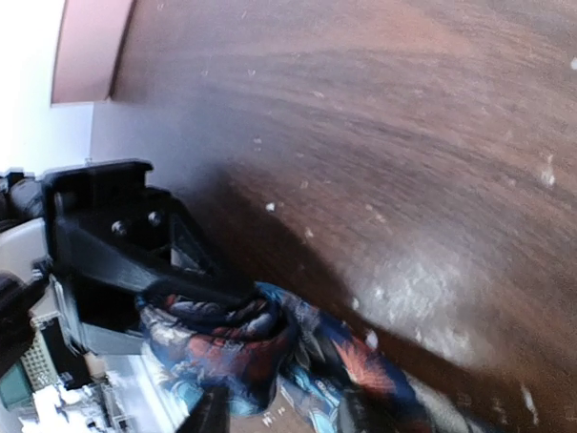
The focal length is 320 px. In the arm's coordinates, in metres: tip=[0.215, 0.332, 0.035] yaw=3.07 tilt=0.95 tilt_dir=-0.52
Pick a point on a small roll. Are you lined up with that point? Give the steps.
Small roll: at (223, 334)
Where the gripper would land if it went straight down: (309, 387)
Error right in the picture ~ -0.017 m
Error up in the picture ~ 0.021 m
Picture right, in the arm's axes = (cos(yaw), sin(yaw)) = (cos(3.07), sin(3.07)) = (-0.997, 0.072)
Picture up, in the arm's axes = (-sin(yaw), cos(yaw)) = (-0.072, -0.997)
Move = error right * picture right + error up * picture up = -0.017 * (-0.997, 0.072) + 0.021 * (-0.072, -0.997) = (0.015, -0.022) m
New position = tip + move = (0.215, 0.332) + (0.015, -0.022) = (0.230, 0.310) m
Length of the move = sqrt(0.015**2 + (-0.022)**2) = 0.027 m
Lined up (within 0.02 m)? 0.027 >= 0.02, so no
